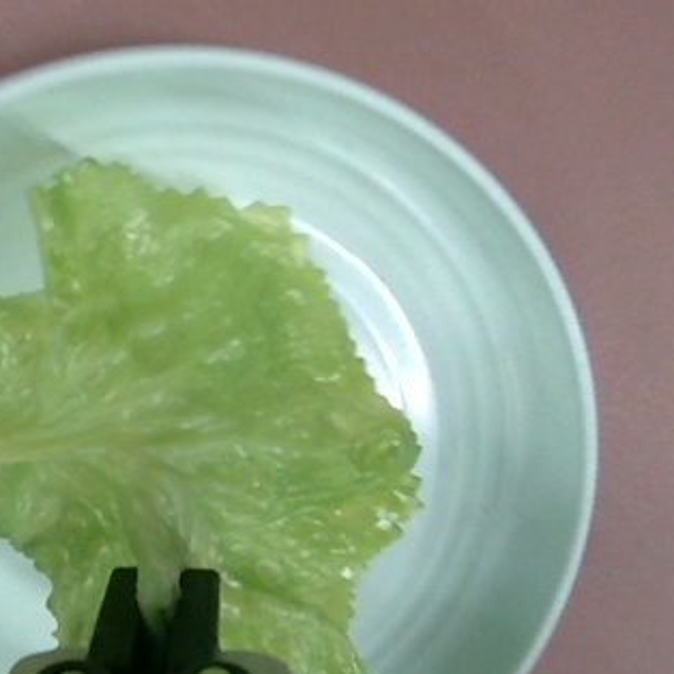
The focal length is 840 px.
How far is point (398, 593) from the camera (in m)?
0.224
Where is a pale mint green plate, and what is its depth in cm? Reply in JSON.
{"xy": [453, 299], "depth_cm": 20.4}
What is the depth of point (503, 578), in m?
0.217
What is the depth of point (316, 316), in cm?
18.4
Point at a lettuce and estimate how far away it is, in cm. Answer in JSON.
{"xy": [172, 411], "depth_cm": 17.8}
